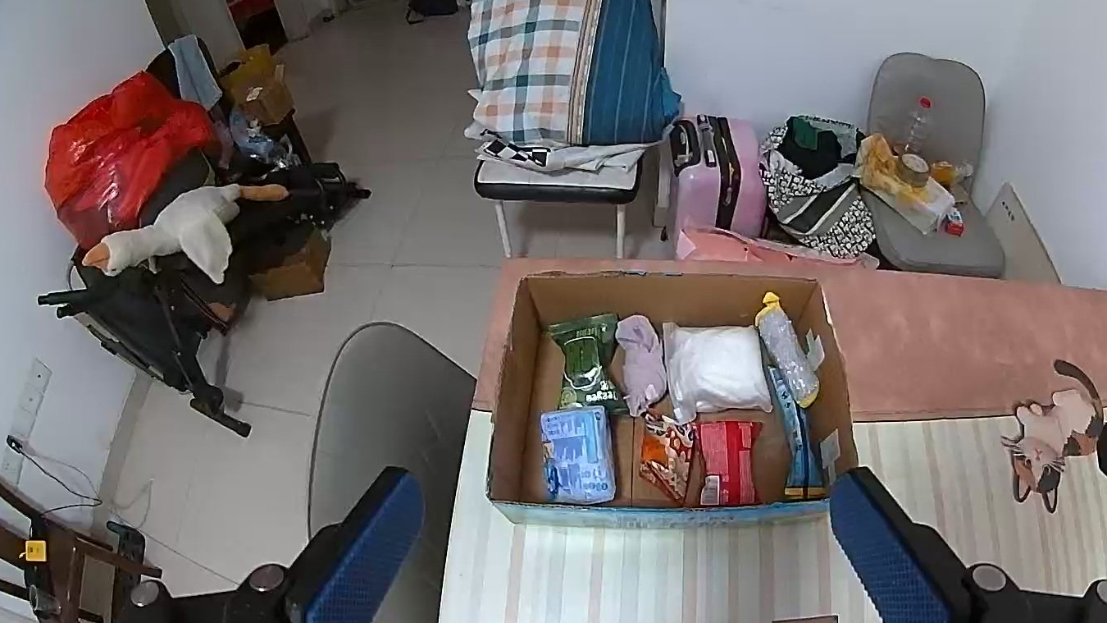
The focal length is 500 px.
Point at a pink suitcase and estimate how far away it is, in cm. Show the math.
Pixel: (717, 185)
Opposite edges: (673, 178), (761, 176)
Size in pixels = sqrt((761 - 673)**2 + (178 - 176)**2) = 88 px
Physical size ~ 21.3 cm
Distance = focal length * physical size / size in pixels = 500 * 21.3 / 88 = 121.0 cm
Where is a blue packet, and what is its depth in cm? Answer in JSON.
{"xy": [576, 437], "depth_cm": 48.7}
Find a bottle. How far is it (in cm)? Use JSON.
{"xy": [772, 322], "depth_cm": 54.7}
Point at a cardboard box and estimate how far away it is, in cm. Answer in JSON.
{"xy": [298, 274], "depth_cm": 154.0}
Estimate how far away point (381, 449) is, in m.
0.493
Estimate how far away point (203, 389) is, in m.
1.198
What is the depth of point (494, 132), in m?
1.204
